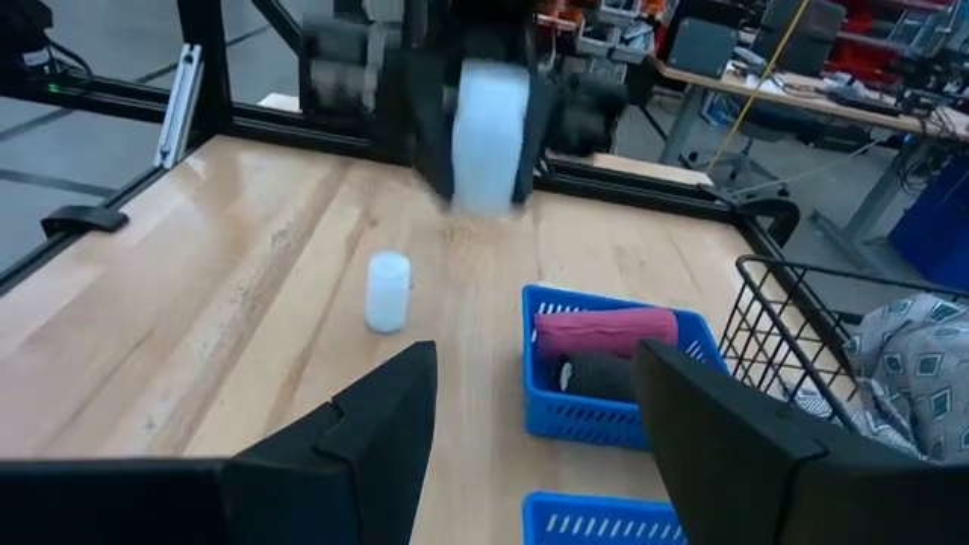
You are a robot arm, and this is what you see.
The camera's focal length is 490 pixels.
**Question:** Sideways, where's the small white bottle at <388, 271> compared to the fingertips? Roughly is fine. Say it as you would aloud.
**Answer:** Nine centimetres left.

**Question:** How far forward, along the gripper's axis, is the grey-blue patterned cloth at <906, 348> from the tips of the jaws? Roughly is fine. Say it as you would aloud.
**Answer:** Twenty-one centimetres.

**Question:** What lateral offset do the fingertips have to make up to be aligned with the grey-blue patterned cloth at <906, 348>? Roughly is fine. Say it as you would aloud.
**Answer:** Twenty-nine centimetres right.

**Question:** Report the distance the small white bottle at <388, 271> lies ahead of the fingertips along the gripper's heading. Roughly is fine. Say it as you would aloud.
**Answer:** Twenty-seven centimetres.

